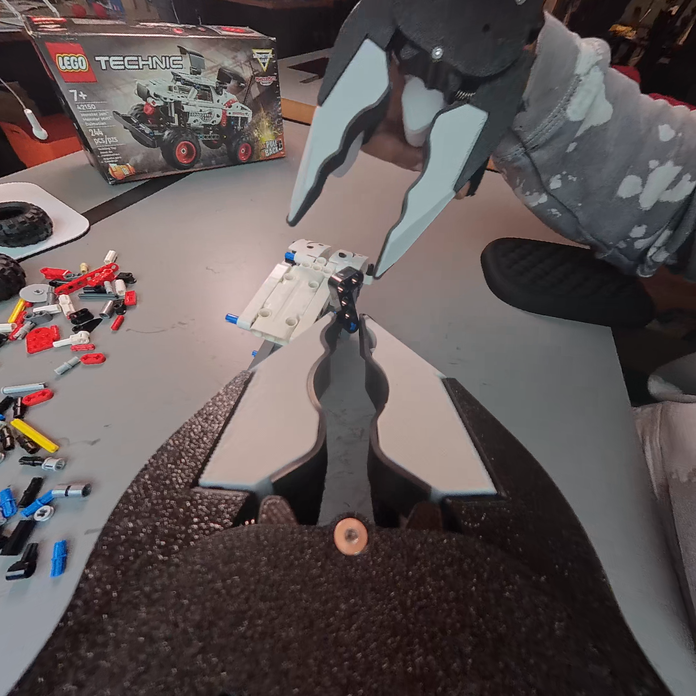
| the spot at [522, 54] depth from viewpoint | 14.9 centimetres. |
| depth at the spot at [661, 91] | 278.9 centimetres. |
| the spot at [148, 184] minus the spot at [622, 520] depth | 21.1 centimetres. |
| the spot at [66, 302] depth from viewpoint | 25.5 centimetres. |
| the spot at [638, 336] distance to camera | 35.4 centimetres. |
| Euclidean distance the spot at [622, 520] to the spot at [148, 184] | 61.2 centimetres. |
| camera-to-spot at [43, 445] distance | 18.6 centimetres. |
